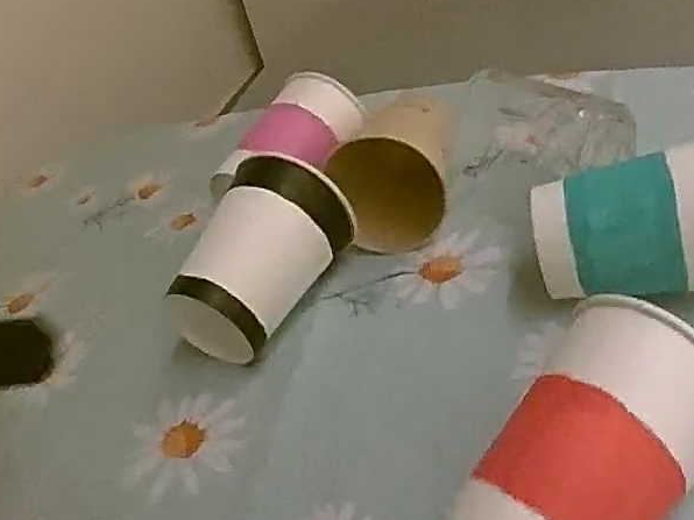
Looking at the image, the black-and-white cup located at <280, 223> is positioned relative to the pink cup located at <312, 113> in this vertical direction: down.
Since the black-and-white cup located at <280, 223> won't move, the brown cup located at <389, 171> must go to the left in the image to meet it.
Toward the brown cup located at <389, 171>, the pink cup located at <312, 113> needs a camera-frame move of 4.9 cm right, 4.8 cm down and 4.2 cm back.
